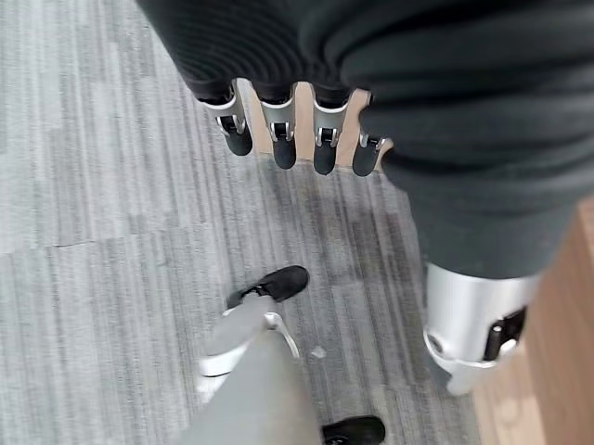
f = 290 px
- What is the distance between the surface at (353, 360) and the surface at (343, 29), measured point to point?
A: 63.3 cm B: 34.3 cm C: 116.7 cm
- A
- Is the surface at (100, 38) at less than 100 cm from the camera?
A: No B: Yes
- B
- Compute the depth of the surface at (229, 59) in camera coordinates.
A: 11.9 cm B: 19.8 cm C: 55.1 cm D: 33.0 cm
- A
- Please tell me the depth of the surface at (353, 360) as seen from the camera.
A: 62.3 cm B: 29.0 cm
- A
- Could you estimate how far the surface at (82, 349) is from the camera?
A: 111.2 cm B: 54.7 cm
- B
